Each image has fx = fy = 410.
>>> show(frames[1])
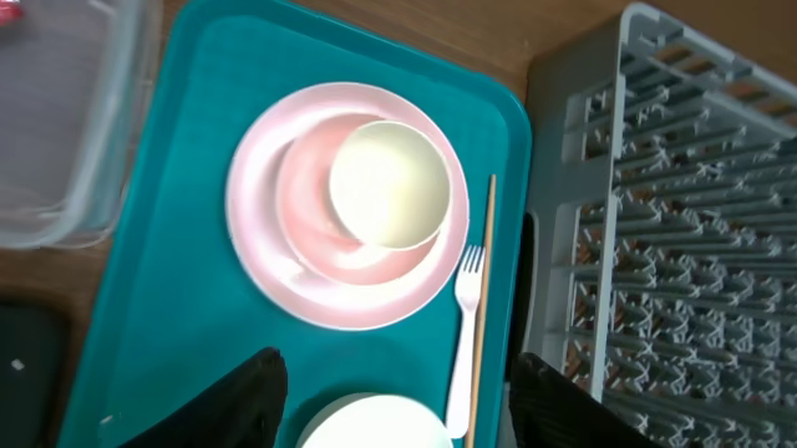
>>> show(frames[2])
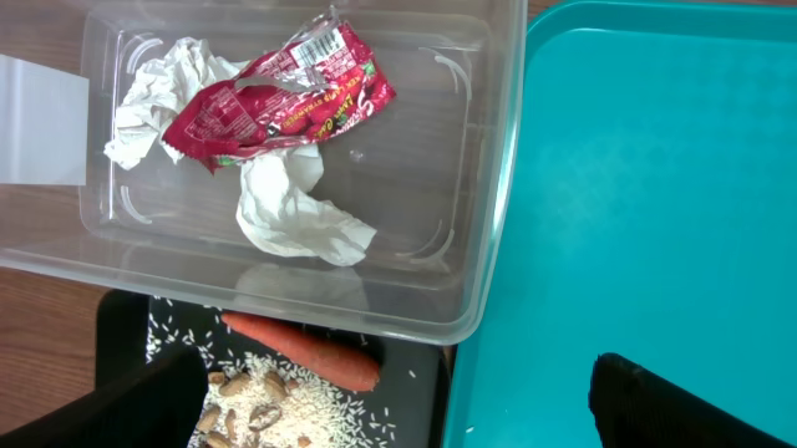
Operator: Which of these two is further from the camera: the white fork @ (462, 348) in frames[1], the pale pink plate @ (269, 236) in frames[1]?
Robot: Of the two, the white fork @ (462, 348) in frames[1] and the pale pink plate @ (269, 236) in frames[1], the farther is the white fork.
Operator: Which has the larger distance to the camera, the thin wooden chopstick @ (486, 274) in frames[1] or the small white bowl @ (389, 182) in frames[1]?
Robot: Comparing how far the thin wooden chopstick @ (486, 274) in frames[1] and the small white bowl @ (389, 182) in frames[1] are from the camera, the farther is the thin wooden chopstick.
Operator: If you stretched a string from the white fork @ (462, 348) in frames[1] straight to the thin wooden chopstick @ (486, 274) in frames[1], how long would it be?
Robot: The vector from the white fork @ (462, 348) in frames[1] to the thin wooden chopstick @ (486, 274) in frames[1] has a length of 68 millimeters.
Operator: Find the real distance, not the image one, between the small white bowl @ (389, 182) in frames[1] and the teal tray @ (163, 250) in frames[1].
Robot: Measured in 3D, the distance from the small white bowl @ (389, 182) in frames[1] to the teal tray @ (163, 250) in frames[1] is 161 millimeters.
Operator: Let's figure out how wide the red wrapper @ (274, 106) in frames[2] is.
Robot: The red wrapper @ (274, 106) in frames[2] is roughly 59 millimeters across.
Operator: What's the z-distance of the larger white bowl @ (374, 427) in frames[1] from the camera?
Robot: Seen from the camera, the larger white bowl @ (374, 427) in frames[1] lies at a depth of 270 millimeters.
